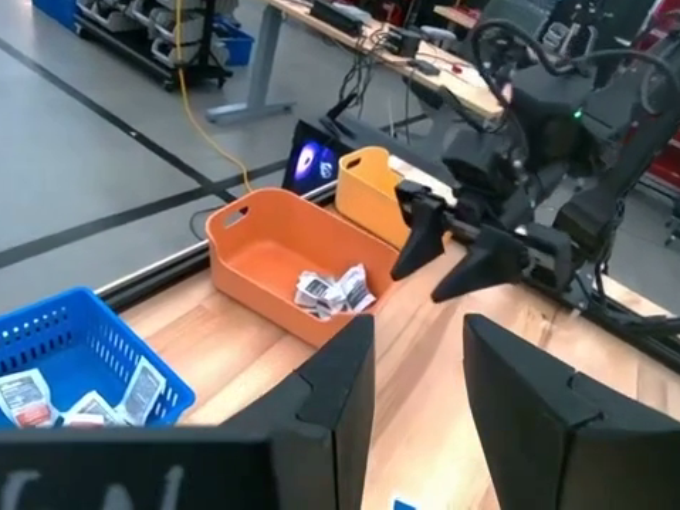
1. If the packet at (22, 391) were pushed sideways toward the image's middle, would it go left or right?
Right
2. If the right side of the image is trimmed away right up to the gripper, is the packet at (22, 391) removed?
No
